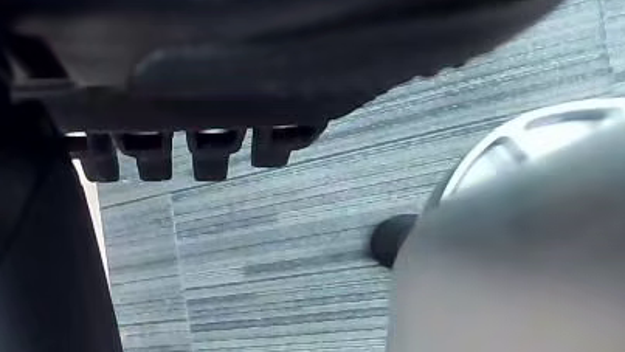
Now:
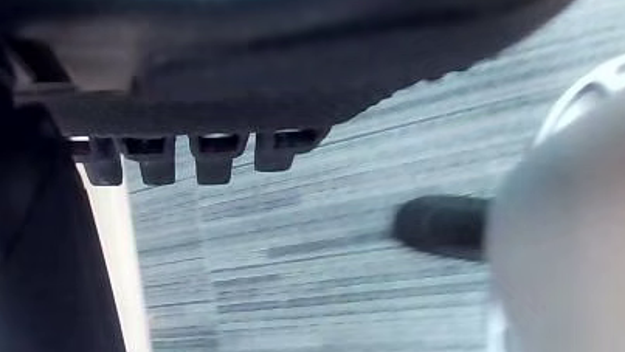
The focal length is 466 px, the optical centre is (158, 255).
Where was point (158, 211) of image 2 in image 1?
[133, 228]
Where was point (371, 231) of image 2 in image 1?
[346, 250]
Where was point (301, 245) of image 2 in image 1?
[276, 263]
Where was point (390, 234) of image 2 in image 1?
[365, 253]
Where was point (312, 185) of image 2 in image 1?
[288, 203]
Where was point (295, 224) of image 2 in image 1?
[270, 241]
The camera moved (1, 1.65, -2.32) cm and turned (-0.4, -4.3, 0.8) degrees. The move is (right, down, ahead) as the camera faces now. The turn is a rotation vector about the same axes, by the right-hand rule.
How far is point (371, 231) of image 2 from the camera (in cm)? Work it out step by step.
Match in image 1: (346, 250)
Lens distortion: small
With the camera's turn undone = (346, 250) rotated by (0.4, 4.3, -0.8) degrees = (388, 244)
Shift in x = 388 - 371 = 17 px
Pixels from centre = 388 - 158 = 230 px
Depth = (focal length * move right - pixels from centre * move ahead) / shift = (466 * 1 - 230 * (-2.32)) / 17 = (466 - (-533.6)) / 17 = 999.6 / 17 = 58.8 cm
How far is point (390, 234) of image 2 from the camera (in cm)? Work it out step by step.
Match in image 1: (365, 253)
Lens distortion: small
With the camera's turn undone = (365, 253) rotated by (0.4, 4.3, -0.8) degrees = (408, 246)
Shift in x = 408 - 390 = 18 px
Pixels from centre = 408 - 158 = 250 px
Depth = (focal length * move right - pixels from centre * move ahead) / shift = (466 * 1 - 250 * (-2.32)) / 18 = (466 - (-580)) / 18 = 1046 / 18 = 58.1 cm
